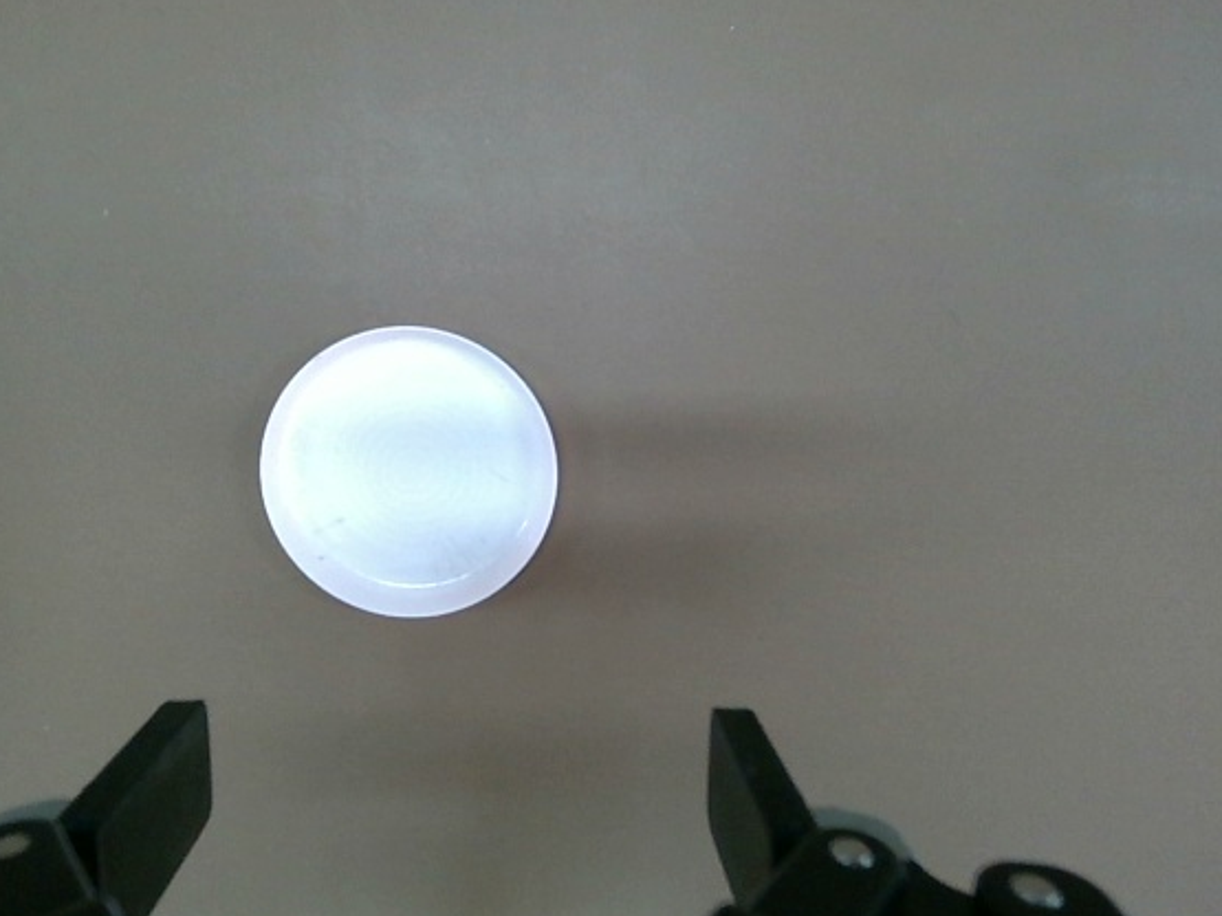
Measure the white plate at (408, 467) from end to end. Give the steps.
Physical span ≈ 18.4 cm
Opposite edges: (260, 471), (555, 471)
Apparent span = 555 − 260 = 295 px
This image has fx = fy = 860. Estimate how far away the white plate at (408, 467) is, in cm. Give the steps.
Distance = focal length × physical span / apparent span = 860 × 18.4 / 295 = 53.6 cm
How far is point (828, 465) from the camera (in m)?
0.542
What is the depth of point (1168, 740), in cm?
56.6
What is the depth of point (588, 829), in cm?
58.2
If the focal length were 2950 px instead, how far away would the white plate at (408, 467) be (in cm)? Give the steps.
Distance = focal length × physical span / apparent span = 2950 × 18.4 / 295 = 184.0 cm
